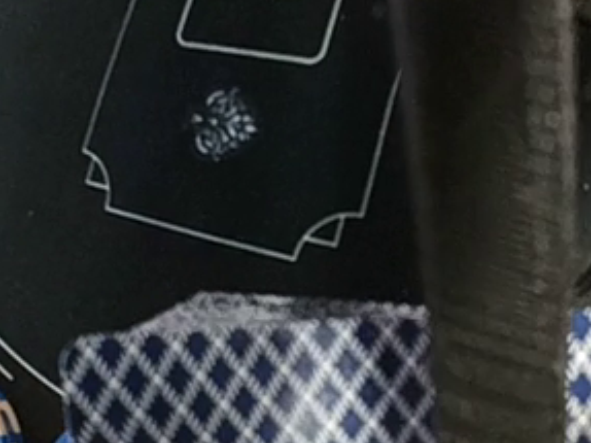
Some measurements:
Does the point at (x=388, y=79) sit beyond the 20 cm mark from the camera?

no

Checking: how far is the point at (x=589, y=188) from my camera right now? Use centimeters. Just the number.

14.8

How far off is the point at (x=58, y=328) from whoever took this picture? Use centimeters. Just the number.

19.1

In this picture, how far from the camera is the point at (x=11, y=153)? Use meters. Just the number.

0.207

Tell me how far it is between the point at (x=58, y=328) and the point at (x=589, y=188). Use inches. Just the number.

5.8

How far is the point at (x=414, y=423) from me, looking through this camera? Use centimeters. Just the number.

6.2

